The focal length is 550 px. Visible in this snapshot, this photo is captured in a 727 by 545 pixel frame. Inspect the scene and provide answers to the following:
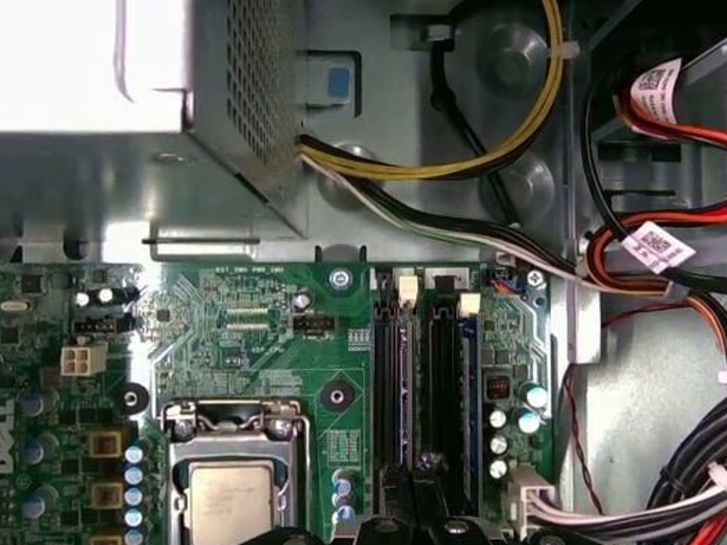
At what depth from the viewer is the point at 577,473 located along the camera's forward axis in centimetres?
21.3

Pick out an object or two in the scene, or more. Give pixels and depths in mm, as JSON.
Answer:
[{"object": "green motherboard", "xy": [253, 330], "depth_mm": 203}, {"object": "silver processor", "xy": [231, 505], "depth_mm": 196}]

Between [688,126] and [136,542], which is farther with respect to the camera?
[136,542]

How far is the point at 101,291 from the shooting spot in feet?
0.635

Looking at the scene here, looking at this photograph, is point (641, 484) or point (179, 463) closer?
point (179, 463)

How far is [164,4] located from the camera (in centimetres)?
6.3

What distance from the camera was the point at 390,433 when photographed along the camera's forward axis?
0.198 meters

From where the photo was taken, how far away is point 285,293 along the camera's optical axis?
0.670 ft

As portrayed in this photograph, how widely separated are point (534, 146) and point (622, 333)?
84mm

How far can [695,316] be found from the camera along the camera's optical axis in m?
0.220

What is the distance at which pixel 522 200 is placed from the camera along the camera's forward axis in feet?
0.707

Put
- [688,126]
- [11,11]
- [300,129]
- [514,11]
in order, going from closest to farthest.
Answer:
[11,11] < [688,126] < [300,129] < [514,11]

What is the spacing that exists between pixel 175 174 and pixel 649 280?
0.161 meters

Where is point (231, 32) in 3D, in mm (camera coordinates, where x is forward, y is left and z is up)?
(86, 21, 37)

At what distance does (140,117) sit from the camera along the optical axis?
6.3cm

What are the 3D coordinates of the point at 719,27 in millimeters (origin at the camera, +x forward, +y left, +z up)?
(135, -90, 62)

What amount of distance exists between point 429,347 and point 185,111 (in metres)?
0.148

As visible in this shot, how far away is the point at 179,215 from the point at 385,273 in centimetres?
8.2
